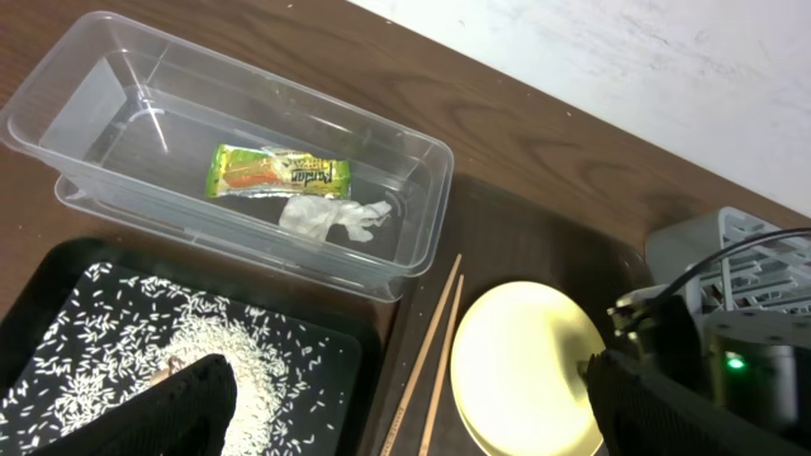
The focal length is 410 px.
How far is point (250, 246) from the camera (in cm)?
38.2
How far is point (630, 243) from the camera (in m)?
0.54
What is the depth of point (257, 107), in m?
0.39
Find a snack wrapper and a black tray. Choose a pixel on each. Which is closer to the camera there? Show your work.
Snack wrapper: pixel (271, 171), depth ≈ 40.9 cm
Black tray: pixel (77, 253), depth ≈ 34.4 cm
Compare the depths: 34.4 < 40.9
Closer to the camera: black tray
